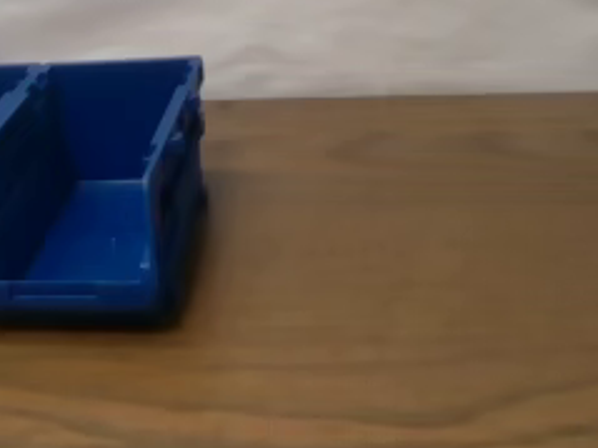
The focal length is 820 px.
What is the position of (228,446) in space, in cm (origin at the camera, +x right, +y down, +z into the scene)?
(-2.9, 8.9, 32.9)

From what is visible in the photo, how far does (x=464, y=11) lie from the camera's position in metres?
0.574

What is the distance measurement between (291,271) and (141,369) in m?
0.099

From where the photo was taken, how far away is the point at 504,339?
0.381m

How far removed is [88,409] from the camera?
34.9 centimetres

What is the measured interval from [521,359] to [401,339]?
0.173 feet

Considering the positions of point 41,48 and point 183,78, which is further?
point 41,48

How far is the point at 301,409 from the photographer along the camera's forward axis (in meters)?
0.346

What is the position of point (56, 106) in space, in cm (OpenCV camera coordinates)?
(-14.5, -7.0, 47.8)

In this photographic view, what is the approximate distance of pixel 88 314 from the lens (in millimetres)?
392

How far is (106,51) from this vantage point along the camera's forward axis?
60.0 centimetres

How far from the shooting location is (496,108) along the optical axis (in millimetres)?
586

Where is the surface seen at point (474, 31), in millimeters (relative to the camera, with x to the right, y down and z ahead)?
(122, -136, 582)

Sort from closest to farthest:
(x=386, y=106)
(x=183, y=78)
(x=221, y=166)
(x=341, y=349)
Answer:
(x=341, y=349) → (x=183, y=78) → (x=221, y=166) → (x=386, y=106)

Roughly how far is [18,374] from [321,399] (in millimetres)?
138

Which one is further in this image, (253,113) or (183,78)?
(253,113)

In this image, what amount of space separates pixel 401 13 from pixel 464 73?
0.065 meters

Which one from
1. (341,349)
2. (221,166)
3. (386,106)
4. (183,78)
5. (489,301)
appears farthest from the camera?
(386,106)

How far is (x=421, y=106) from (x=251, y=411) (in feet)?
1.040

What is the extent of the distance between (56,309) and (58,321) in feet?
0.086

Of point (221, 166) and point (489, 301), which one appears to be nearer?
point (489, 301)

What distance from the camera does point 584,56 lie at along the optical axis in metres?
0.589

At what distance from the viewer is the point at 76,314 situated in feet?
1.279
